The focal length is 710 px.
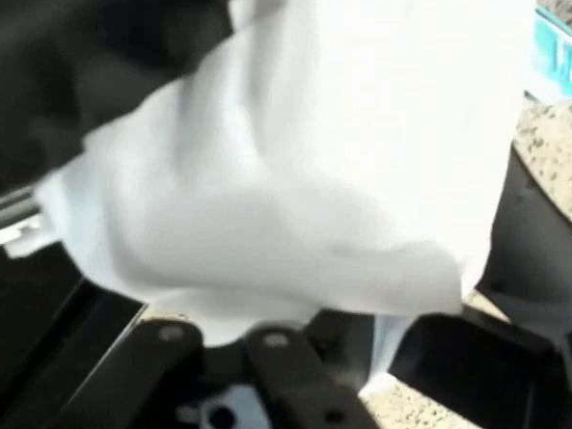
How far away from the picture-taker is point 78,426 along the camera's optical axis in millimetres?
99

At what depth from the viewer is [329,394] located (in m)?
0.098

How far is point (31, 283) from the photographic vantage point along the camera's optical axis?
23.7cm

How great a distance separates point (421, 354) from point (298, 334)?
3.4cm

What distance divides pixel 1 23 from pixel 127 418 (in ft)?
0.352

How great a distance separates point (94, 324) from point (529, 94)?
7.71 inches

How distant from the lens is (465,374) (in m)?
0.142

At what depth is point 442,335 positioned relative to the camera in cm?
14.3

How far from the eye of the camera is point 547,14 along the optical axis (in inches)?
10.75

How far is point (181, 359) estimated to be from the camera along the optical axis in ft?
0.384

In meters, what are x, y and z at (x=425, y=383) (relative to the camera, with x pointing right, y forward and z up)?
(0.029, 0.148, -0.035)

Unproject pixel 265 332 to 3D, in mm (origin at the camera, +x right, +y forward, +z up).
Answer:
(-4, 126, -21)

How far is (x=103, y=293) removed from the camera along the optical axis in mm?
240

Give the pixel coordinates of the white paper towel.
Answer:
[348, 136]

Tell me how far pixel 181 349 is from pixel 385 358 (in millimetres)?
51
